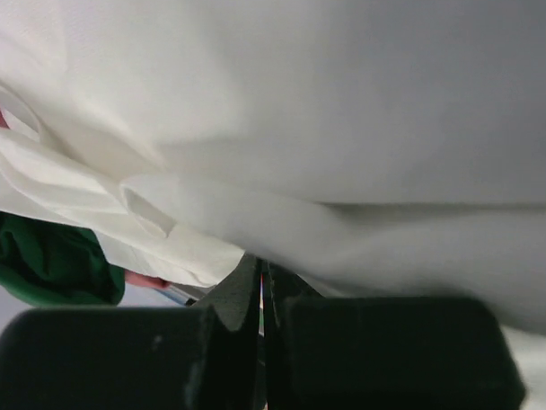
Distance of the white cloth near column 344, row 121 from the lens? 8.5 centimeters.
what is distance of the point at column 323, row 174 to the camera 9.9 centimeters.
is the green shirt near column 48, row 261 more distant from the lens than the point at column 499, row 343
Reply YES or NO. YES.
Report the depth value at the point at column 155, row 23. 8.9 centimeters.
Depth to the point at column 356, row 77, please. 7.6 centimeters.
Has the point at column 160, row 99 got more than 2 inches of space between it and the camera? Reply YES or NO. YES.
